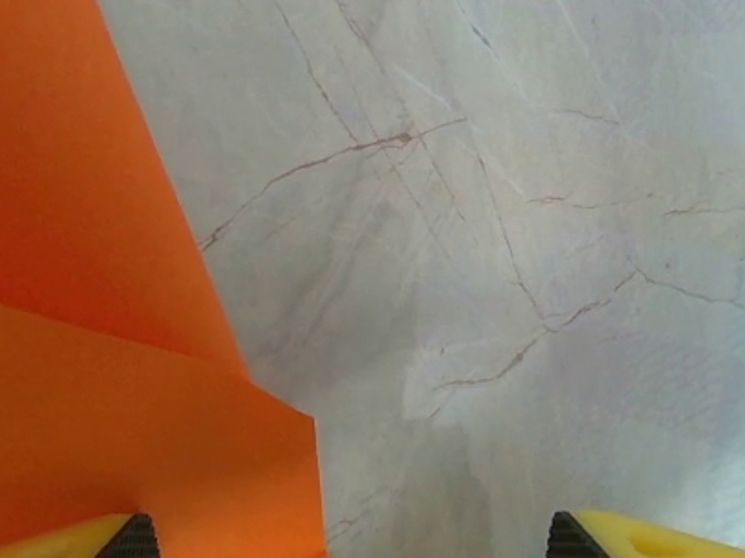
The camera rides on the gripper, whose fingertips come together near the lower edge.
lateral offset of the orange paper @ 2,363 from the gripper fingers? left: 37 mm
